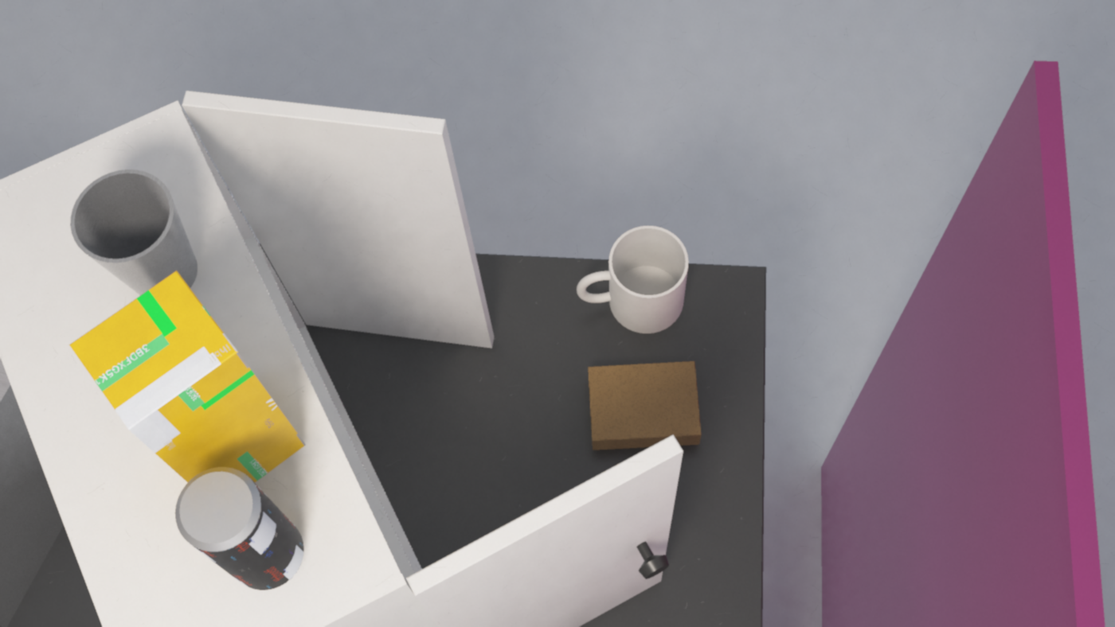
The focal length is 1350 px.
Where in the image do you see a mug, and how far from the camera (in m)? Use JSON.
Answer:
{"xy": [644, 274], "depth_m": 1.545}

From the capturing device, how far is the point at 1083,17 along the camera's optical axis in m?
2.643

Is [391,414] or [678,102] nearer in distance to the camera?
[391,414]

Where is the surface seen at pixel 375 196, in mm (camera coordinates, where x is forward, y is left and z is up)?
(1198, 161, 104)

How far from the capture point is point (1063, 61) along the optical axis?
2607 millimetres

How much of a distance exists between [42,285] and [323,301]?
44.7 centimetres

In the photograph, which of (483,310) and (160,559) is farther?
(483,310)

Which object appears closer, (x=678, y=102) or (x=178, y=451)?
(x=178, y=451)

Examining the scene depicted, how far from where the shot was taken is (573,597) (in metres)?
1.245

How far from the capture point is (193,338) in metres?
0.805

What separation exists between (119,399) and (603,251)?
5.712 feet

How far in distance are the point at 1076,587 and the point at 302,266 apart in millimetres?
789

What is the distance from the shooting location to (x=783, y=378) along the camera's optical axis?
2385 millimetres

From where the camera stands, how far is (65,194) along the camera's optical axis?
1.066 meters

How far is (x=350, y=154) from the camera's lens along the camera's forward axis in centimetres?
113.1

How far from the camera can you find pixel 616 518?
3.436 ft

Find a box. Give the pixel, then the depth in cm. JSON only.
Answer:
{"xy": [643, 405], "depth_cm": 145.2}

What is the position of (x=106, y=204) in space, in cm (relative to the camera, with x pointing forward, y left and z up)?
(97.8, 32.6, 7.9)

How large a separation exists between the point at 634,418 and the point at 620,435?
2.4cm
